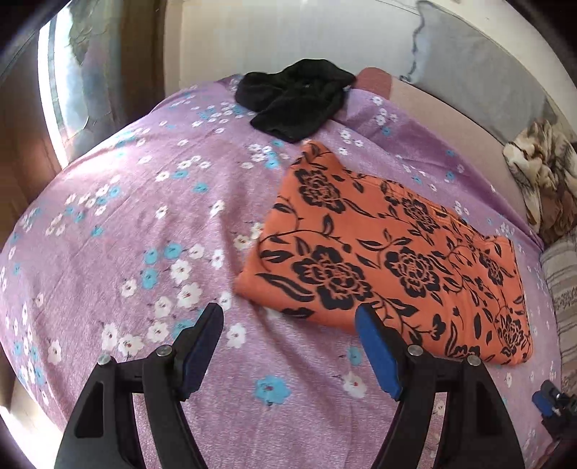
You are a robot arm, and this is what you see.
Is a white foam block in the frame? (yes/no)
no
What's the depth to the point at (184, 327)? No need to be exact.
165 mm
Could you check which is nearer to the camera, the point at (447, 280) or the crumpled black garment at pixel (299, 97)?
the point at (447, 280)
